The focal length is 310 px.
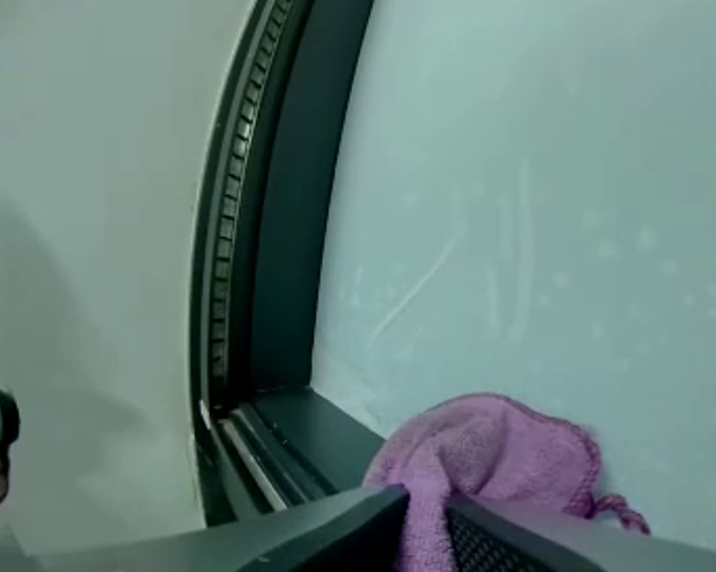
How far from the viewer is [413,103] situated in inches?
8.08

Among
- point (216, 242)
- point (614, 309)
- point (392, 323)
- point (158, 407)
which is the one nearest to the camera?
point (614, 309)

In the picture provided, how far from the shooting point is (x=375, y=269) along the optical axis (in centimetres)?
21.7

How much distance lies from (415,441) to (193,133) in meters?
0.338

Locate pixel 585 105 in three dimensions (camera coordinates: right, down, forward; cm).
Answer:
(9.4, -8.5, 11.0)

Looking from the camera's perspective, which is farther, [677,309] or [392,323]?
[392,323]

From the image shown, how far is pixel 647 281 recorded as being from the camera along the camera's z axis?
0.085 meters

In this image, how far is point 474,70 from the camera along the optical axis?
16.5cm

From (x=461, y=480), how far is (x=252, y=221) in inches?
8.60

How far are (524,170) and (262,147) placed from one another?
0.187 m

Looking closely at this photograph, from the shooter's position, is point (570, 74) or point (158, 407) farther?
point (158, 407)

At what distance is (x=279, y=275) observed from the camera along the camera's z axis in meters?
0.257

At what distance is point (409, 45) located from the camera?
219mm

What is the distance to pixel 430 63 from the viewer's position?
19.7 centimetres

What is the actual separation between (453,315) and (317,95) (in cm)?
21.9

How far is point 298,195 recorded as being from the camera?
0.260 meters

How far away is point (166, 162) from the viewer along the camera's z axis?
295 mm

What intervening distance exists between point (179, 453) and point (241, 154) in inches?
12.19

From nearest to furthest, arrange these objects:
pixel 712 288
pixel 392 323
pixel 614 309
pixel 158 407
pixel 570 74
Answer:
pixel 712 288, pixel 614 309, pixel 570 74, pixel 392 323, pixel 158 407

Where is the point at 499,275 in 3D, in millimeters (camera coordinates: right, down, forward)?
(66, -6, 139)

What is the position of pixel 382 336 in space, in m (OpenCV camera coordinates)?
(0.015, 0.032, 0.204)

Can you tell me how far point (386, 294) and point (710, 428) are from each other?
0.182 m

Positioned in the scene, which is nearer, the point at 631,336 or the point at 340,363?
the point at 631,336
